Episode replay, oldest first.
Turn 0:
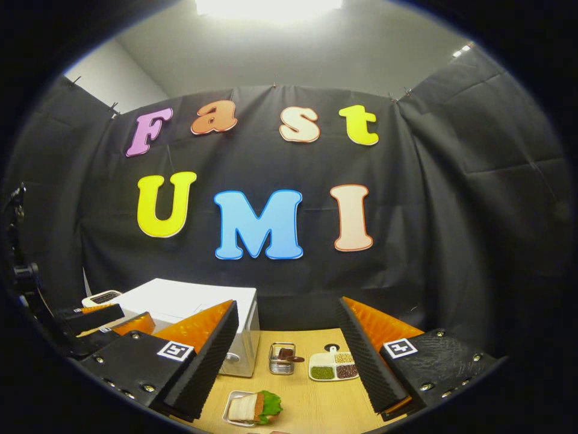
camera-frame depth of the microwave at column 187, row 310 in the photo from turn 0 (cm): 38.9
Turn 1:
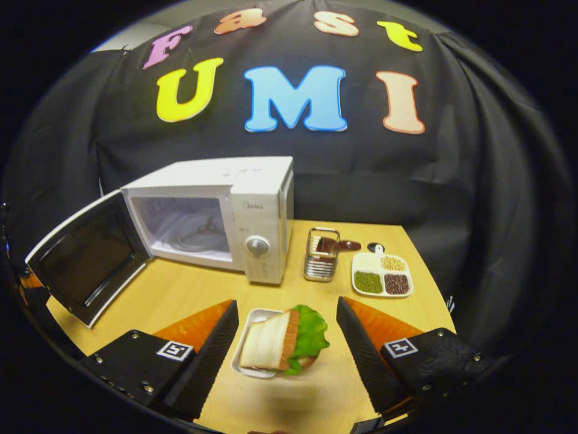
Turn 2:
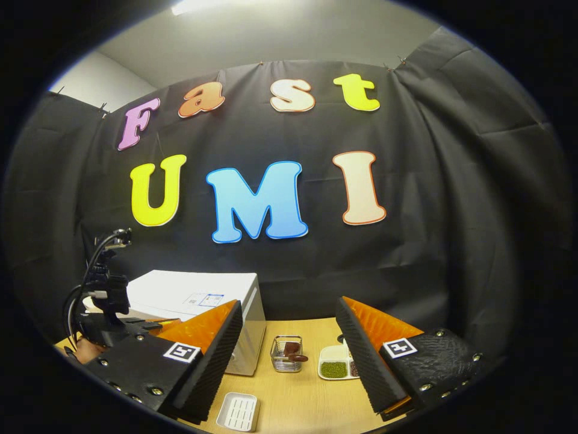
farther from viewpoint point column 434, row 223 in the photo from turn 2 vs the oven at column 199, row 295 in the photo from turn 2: point column 434, row 223 in the photo from turn 2
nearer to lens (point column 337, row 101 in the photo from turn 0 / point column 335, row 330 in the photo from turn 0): point column 335, row 330 in the photo from turn 0
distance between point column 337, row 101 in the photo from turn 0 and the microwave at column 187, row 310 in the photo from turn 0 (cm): 117.7
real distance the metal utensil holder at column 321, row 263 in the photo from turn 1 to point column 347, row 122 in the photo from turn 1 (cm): 49.4
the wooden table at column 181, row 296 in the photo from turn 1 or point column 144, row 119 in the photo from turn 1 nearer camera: wooden table at column 181, row 296 in the photo from turn 1
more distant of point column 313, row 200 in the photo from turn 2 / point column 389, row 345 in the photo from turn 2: point column 313, row 200 in the photo from turn 2
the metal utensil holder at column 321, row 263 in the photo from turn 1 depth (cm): 39.3
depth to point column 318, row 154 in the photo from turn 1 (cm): 58.9
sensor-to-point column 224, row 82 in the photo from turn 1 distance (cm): 48.2
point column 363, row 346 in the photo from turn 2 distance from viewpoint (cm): 7.5
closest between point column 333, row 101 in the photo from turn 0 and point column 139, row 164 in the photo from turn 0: point column 139, row 164 in the photo from turn 0
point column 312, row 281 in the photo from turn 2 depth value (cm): 63.4
